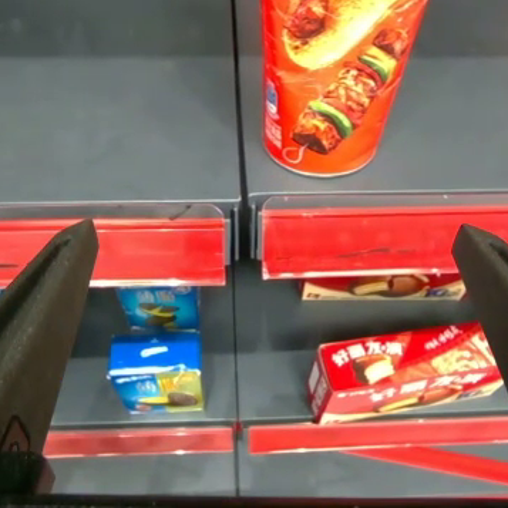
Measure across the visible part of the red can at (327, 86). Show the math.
Physical span ≈ 6.2 cm
Endpoints: (265, 86), (399, 86)
Span in the image = 399 - 265 = 134 px
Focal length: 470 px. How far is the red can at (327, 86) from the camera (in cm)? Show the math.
Depth = focal length · physical span / span in the image = 470 · 6.2 / 134 = 21.7 cm
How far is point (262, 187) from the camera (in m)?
0.246
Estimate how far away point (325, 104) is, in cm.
21.3
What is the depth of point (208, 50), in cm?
32.1
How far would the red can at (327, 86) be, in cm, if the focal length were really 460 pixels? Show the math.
Depth = focal length · physical span / span in the image = 460 · 6.2 / 134 = 21.3 cm
